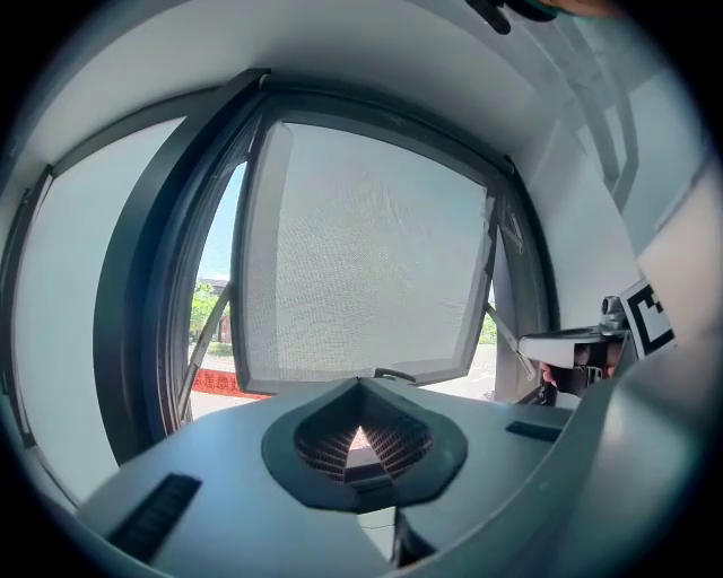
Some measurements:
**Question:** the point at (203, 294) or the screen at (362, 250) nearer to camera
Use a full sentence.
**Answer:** Of the point at (203, 294) and the screen at (362, 250), nearest the camera position is the point at (203, 294).

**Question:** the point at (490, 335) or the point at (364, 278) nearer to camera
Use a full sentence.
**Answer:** Of the point at (490, 335) and the point at (364, 278), nearest the camera position is the point at (364, 278).

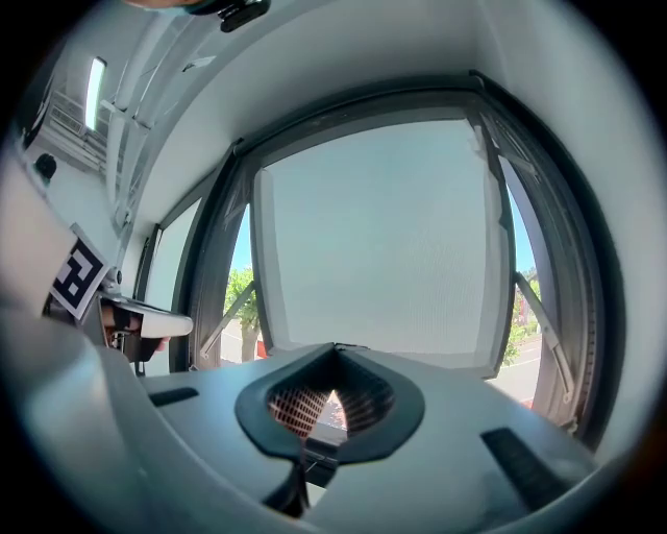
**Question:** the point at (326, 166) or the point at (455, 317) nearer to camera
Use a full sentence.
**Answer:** Of the point at (326, 166) and the point at (455, 317), nearest the camera position is the point at (455, 317).

